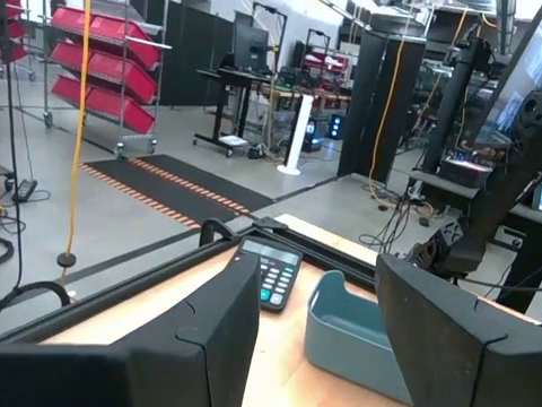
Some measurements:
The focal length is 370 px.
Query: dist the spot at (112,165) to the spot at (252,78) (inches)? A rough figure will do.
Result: Roughly 69 in in a straight line.
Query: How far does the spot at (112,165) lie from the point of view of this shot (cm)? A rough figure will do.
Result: Its depth is about 343 cm.
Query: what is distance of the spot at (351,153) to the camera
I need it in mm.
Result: The spot at (351,153) sits about 4399 mm away.
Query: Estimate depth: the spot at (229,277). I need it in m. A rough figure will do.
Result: Around 0.09 m.
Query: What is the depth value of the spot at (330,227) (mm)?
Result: 3055 mm.
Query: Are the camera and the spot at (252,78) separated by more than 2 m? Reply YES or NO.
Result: YES
